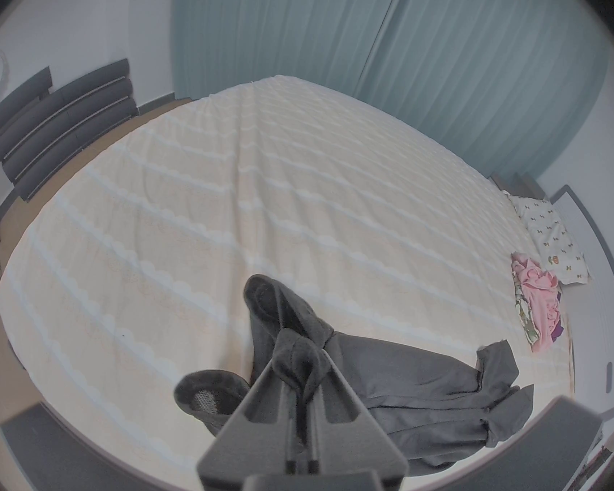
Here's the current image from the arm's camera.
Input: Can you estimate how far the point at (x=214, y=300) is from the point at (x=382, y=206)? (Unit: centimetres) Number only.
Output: 32.3
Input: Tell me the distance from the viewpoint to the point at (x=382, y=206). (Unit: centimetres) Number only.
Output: 34.7
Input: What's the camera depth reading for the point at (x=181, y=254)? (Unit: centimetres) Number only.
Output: 19.9
